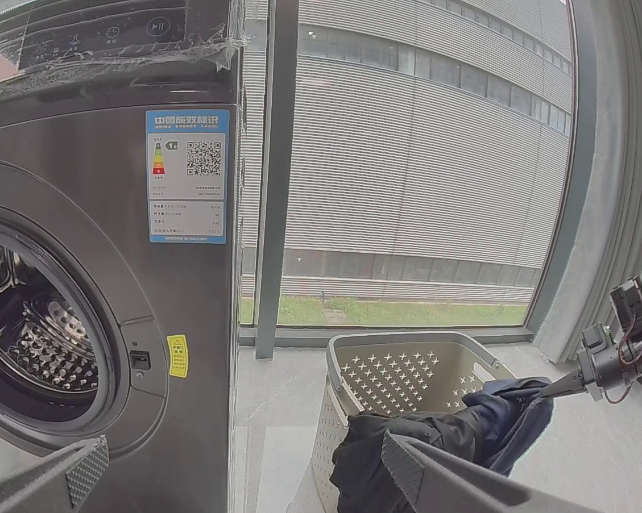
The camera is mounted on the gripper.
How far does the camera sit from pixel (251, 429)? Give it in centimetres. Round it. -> 71 cm or so.
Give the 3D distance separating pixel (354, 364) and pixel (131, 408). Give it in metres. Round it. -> They're about 0.46 m apart.
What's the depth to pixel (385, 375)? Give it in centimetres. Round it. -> Close to 67 cm.
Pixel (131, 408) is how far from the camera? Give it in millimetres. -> About 276 mm.
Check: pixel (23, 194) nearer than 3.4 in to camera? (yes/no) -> no
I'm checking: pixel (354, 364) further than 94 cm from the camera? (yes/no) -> no
